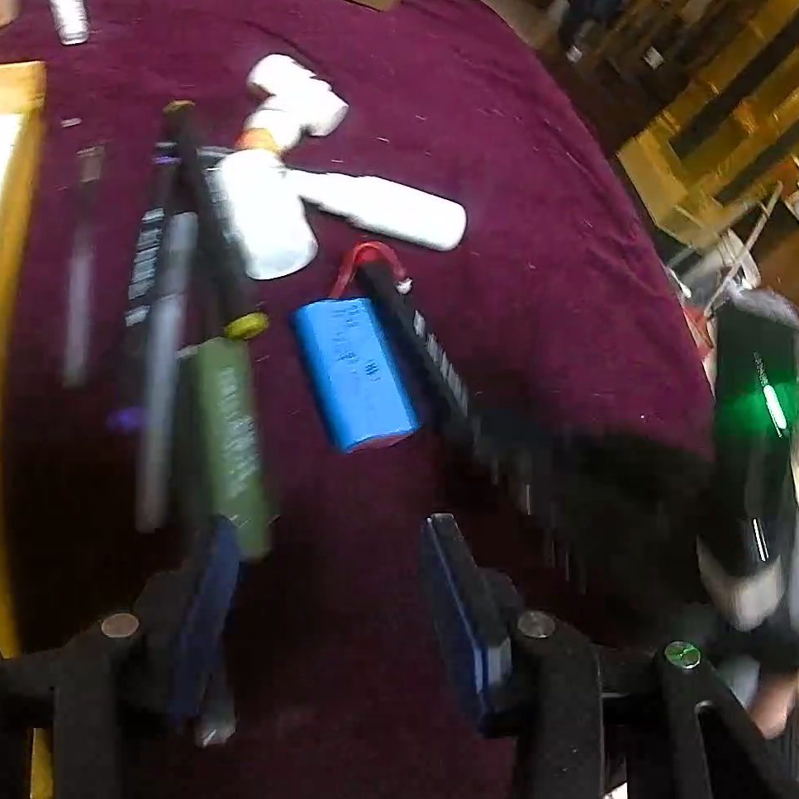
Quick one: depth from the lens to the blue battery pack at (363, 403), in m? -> About 0.207 meters.
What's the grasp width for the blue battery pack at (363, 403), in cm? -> It measures about 3.7 centimeters.
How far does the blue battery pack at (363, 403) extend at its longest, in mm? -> Around 67 millimeters, longest side.
